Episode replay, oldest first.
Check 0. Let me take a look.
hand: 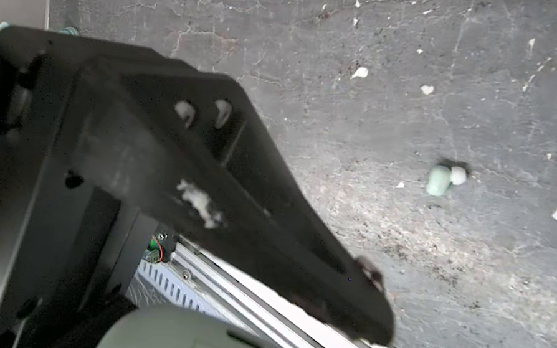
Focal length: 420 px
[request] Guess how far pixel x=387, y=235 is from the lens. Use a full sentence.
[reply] Pixel x=387, y=235 is at a depth of 36.9 cm.
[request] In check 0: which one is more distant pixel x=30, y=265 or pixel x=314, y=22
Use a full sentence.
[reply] Ranking pixel x=30, y=265 and pixel x=314, y=22 by depth, the farther comes out as pixel x=314, y=22.
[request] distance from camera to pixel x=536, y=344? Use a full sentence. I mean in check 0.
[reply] Pixel x=536, y=344 sits 33.0 cm from the camera.
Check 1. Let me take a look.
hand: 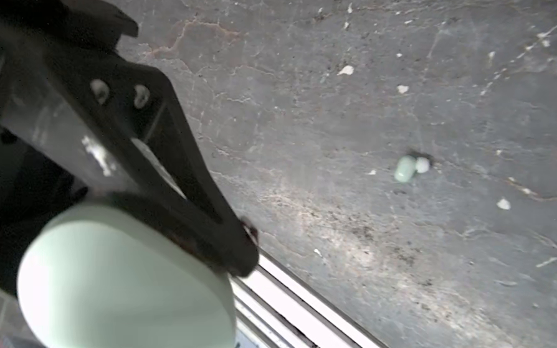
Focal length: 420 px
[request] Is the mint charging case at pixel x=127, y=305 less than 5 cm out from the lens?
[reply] Nope.
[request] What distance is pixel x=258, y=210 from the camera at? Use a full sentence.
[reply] The distance from the camera to pixel x=258, y=210 comes out to 45.4 cm.
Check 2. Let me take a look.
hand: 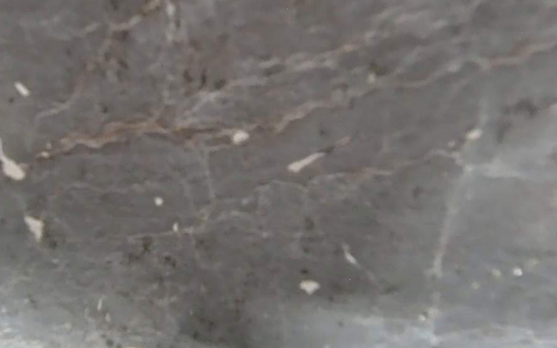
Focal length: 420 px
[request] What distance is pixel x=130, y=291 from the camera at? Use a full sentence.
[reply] The estimated depth of pixel x=130, y=291 from the camera is 8.4 cm.
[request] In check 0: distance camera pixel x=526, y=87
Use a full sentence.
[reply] Seen from the camera, pixel x=526, y=87 lies at a depth of 30.6 cm.
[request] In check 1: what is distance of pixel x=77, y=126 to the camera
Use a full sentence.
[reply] Looking through the camera, pixel x=77, y=126 is about 9.7 cm away.
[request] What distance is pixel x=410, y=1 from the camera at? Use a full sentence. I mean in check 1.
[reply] The estimated depth of pixel x=410, y=1 from the camera is 37.1 cm.
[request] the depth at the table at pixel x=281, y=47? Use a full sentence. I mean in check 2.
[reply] The table at pixel x=281, y=47 lies at roughly 6.4 cm from the camera.
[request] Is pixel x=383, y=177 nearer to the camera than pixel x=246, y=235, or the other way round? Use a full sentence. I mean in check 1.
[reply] The nearer to the camera, of pixel x=246, y=235 and pixel x=383, y=177, is pixel x=246, y=235.
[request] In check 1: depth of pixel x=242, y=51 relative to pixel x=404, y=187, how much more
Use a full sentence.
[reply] From the camera, pixel x=242, y=51 is more distant than pixel x=404, y=187 by 6.6 cm.
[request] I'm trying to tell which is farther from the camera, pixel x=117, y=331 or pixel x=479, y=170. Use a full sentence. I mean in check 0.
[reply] Ranking pixel x=117, y=331 and pixel x=479, y=170 by depth, the farther comes out as pixel x=479, y=170.
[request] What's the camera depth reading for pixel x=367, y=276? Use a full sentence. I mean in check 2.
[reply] The estimated depth of pixel x=367, y=276 from the camera is 8.5 cm.
